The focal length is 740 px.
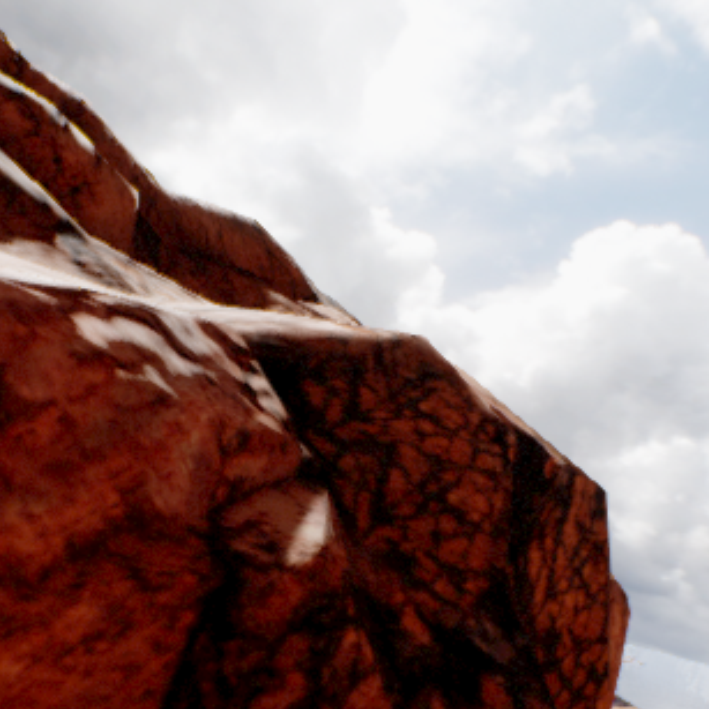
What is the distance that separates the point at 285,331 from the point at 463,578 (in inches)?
141

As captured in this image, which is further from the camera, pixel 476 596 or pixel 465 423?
pixel 465 423

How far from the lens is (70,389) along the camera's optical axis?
189 inches

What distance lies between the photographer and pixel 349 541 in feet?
23.3

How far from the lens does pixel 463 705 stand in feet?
21.7

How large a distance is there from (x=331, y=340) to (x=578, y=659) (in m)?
6.13

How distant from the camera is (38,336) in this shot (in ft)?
15.1

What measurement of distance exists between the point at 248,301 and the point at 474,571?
639 inches

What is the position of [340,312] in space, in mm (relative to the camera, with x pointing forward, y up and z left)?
(28944, 1429, 621)

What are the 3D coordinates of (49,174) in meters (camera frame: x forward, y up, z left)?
(16.94, 4.00, 6.96)

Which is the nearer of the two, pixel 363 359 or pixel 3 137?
pixel 363 359

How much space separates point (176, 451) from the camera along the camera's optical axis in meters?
5.69

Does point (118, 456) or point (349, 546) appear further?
point (349, 546)

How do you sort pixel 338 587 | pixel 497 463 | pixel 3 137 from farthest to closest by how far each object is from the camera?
pixel 3 137 → pixel 497 463 → pixel 338 587

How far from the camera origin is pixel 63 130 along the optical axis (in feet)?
56.3

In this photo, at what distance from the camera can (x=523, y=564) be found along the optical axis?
10.1 meters

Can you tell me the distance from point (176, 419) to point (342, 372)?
11.3ft

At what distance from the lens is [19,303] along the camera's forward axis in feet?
15.4

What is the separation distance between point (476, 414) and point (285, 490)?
3540 millimetres

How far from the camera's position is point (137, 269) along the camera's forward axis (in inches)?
513

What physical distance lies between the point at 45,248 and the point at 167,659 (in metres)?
8.39

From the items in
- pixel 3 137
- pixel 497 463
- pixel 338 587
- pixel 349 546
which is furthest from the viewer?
pixel 3 137

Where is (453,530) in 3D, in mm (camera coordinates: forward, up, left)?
(8010, -1945, -1069)
